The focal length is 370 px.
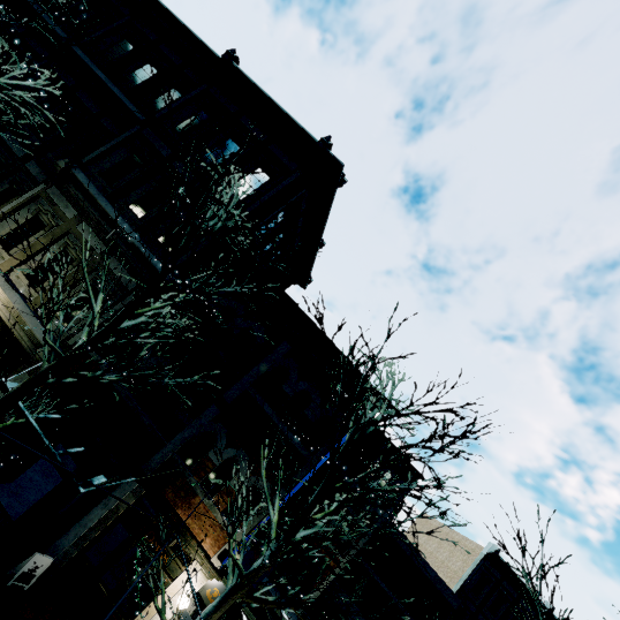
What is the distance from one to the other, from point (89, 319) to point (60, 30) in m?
13.6

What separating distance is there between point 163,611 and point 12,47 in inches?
760

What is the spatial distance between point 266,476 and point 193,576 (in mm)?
2993

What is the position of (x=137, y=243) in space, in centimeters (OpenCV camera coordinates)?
(-541, -207, 1112)

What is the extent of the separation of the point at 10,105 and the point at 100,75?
3454 millimetres

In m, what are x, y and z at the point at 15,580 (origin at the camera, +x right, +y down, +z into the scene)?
(-6.92, 6.32, 8.24)

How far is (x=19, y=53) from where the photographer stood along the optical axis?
44.0 feet

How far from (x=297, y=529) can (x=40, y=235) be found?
11.4 meters

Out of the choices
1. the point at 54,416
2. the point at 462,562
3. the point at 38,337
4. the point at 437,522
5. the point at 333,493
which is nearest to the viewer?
the point at 333,493

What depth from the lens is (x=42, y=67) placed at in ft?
43.4

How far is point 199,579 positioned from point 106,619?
317 inches

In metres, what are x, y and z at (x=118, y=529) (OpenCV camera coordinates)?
(-7.39, 8.39, 13.72)

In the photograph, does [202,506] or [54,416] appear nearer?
[54,416]

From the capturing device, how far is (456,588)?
2818cm

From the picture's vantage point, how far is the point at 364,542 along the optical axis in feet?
82.0

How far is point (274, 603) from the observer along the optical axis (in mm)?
6672

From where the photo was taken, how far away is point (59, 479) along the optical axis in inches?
499

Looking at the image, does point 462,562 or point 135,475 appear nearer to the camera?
point 135,475

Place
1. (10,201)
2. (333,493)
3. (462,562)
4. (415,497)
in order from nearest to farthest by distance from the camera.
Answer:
(415,497), (333,493), (10,201), (462,562)

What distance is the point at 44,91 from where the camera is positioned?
13.1 metres

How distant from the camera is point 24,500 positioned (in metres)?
10.5

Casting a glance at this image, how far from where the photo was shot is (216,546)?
381 inches

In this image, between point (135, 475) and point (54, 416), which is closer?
point (54, 416)
